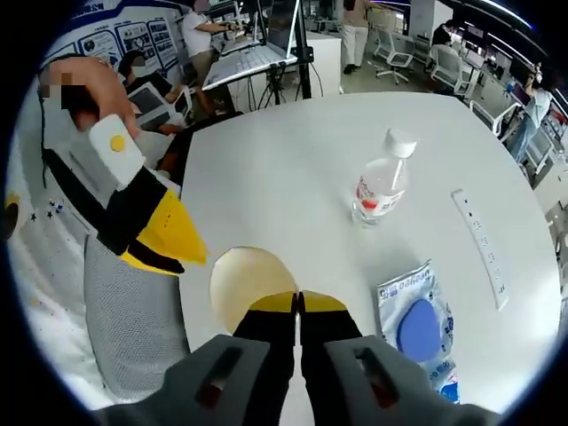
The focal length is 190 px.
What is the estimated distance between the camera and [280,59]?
38.7 centimetres

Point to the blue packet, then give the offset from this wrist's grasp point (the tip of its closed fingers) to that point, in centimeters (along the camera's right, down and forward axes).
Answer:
(417, 330), offset (16.7, 12.6, 5.6)

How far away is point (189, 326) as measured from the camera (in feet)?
0.75

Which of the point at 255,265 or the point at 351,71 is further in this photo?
the point at 351,71

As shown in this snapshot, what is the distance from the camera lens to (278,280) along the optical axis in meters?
0.12

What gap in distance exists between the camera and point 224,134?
1.545ft

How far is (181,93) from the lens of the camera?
1209 millimetres

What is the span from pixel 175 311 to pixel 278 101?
5.769ft

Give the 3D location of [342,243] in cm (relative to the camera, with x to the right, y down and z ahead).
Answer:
(7.4, 5.8, 28.4)

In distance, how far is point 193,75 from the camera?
254.1 centimetres

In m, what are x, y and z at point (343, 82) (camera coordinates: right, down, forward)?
(0.716, -1.822, 2.241)

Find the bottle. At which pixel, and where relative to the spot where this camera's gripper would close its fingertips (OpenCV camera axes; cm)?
[380,188], offset (8.5, -7.6, 6.9)

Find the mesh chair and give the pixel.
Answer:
(124,319)

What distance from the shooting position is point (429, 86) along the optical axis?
6.892ft

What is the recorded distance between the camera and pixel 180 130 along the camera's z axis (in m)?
0.86

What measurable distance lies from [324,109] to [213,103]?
1913mm

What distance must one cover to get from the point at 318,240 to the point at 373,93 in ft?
1.85

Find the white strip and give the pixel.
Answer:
(480, 246)

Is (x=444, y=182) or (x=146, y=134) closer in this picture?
(x=444, y=182)

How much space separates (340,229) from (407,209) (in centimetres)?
13.8

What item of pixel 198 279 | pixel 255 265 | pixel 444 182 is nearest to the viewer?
pixel 255 265
